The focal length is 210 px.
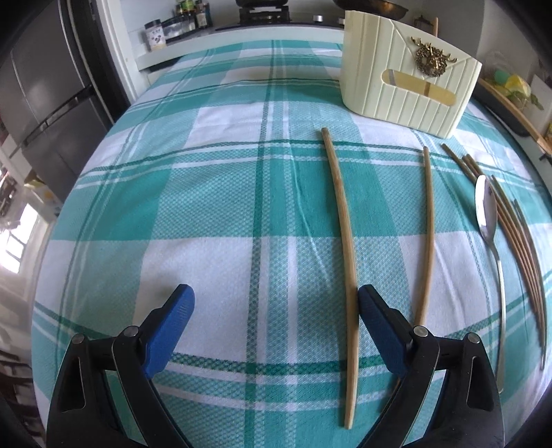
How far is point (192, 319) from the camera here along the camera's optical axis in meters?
0.109

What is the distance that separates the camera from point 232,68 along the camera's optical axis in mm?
313

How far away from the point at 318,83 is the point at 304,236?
0.252m

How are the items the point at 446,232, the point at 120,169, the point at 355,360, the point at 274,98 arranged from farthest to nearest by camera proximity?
the point at 274,98 > the point at 120,169 > the point at 446,232 > the point at 355,360

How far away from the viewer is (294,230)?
5.35 inches

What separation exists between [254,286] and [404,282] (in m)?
0.094

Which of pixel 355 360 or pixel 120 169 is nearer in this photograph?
pixel 355 360

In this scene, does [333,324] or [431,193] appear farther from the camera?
[431,193]

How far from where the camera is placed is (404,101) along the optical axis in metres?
0.173

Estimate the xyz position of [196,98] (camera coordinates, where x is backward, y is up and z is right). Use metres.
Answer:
(-0.250, 0.187, -0.111)

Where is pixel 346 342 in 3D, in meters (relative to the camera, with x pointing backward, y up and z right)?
(-0.099, -0.062, 0.039)

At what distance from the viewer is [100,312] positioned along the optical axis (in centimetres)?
10.9

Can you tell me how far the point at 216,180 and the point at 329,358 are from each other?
0.146 metres

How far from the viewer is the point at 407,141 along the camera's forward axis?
0.183 meters

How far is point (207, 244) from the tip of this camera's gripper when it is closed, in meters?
0.049

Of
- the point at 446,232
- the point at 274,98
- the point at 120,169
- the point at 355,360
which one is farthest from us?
the point at 274,98

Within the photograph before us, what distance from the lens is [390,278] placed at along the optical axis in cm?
11.6

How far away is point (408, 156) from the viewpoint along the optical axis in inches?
6.70

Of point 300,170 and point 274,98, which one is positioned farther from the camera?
point 274,98

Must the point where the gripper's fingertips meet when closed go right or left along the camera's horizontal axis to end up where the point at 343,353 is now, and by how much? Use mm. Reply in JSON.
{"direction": "right", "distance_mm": 38}

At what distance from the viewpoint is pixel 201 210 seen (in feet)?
0.484

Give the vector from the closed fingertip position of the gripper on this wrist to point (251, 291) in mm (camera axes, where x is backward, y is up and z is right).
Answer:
(13, -1, -13)

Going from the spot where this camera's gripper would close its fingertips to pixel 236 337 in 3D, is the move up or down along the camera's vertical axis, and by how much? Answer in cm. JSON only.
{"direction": "down", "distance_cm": 2.5}

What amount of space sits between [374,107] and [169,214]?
0.233 m

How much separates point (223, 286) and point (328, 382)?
0.267 feet

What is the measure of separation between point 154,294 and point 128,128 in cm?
25.9

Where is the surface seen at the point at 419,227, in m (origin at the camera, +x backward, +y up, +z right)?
(-0.132, 0.001, 0.108)
